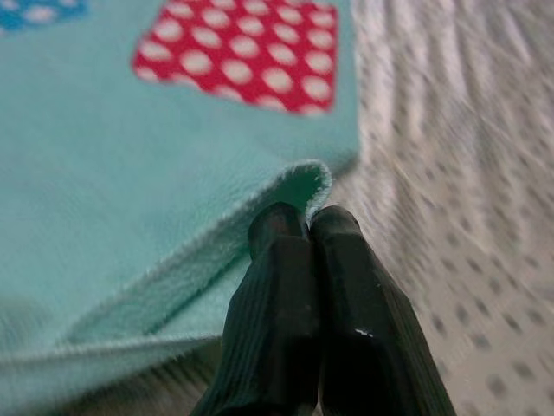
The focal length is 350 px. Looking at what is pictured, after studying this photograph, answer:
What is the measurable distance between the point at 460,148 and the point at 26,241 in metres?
0.257

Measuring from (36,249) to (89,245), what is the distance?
0.063 ft

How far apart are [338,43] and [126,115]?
17.8cm

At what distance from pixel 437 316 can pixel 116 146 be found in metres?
0.185

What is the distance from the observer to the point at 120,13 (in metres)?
0.257

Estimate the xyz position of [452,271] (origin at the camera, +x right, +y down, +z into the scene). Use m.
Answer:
(0.094, 0.036, 0.188)

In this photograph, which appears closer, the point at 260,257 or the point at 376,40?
the point at 260,257

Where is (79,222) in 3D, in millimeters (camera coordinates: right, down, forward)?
(-85, 8, 152)

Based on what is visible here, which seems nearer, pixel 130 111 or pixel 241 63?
pixel 130 111

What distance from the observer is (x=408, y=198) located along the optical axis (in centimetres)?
21.2

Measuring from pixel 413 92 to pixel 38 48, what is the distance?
26.0cm

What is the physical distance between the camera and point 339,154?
0.218 meters

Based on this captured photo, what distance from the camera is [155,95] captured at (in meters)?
0.215

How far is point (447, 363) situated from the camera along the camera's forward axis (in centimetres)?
16.0

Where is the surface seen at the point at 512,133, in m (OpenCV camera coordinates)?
(0.178, -0.054, 0.264)

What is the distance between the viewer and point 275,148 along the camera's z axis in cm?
20.7

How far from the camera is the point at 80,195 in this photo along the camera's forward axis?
0.530 feet

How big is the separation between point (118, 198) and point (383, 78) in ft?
0.701

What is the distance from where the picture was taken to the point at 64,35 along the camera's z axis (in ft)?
0.762

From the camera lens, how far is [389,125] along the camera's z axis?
0.804ft

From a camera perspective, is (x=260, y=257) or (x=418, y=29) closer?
(x=260, y=257)

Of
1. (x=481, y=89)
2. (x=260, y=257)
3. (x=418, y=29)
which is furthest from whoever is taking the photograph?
(x=418, y=29)

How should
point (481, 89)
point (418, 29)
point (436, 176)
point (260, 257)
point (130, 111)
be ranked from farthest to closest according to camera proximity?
point (418, 29) > point (481, 89) > point (436, 176) > point (130, 111) > point (260, 257)
